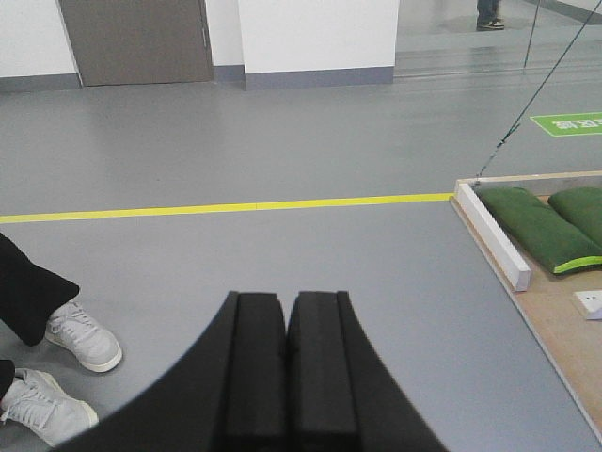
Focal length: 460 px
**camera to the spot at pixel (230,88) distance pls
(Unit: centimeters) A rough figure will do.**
The spot at pixel (230,88) sits about 303 cm away.

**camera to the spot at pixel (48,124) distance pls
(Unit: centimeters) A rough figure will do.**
The spot at pixel (48,124) sits about 268 cm away.

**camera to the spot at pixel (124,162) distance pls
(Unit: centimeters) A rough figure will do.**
The spot at pixel (124,162) sits about 221 cm away.

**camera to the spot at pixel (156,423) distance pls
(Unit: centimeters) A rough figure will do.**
The spot at pixel (156,423) sits about 8 cm away.

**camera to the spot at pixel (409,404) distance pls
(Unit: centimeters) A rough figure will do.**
The spot at pixel (409,404) sits about 9 cm away.

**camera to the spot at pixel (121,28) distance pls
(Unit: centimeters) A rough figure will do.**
The spot at pixel (121,28) sits about 303 cm away.

